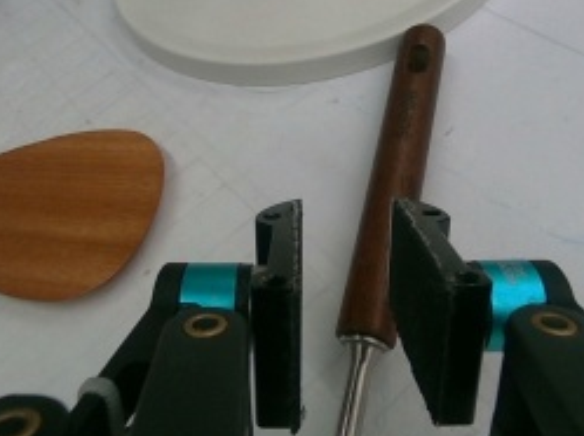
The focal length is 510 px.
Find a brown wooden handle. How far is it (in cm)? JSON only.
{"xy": [397, 167], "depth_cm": 16.3}
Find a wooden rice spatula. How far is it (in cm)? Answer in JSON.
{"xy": [34, 219], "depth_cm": 19.4}
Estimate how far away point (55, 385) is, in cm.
16.4
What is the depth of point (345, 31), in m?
0.21
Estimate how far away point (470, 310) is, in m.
0.07
